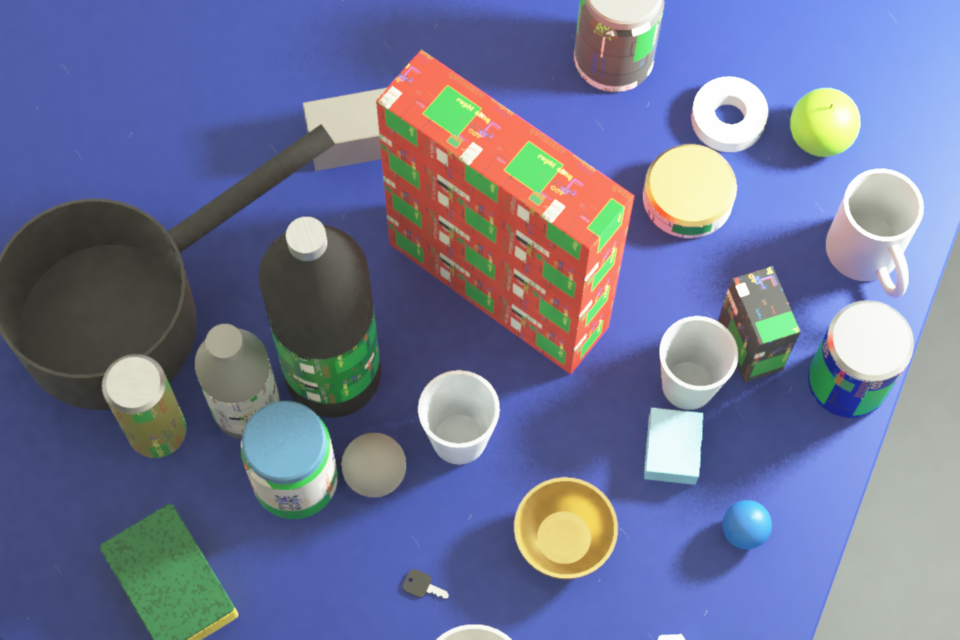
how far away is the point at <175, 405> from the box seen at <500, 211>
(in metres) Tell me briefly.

roughly 0.34 metres

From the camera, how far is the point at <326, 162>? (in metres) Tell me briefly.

Close to 1.79 metres.

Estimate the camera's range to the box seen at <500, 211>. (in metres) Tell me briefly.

1.52 metres, roughly.

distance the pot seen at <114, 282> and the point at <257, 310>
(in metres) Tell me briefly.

Around 0.14 metres, point to point.

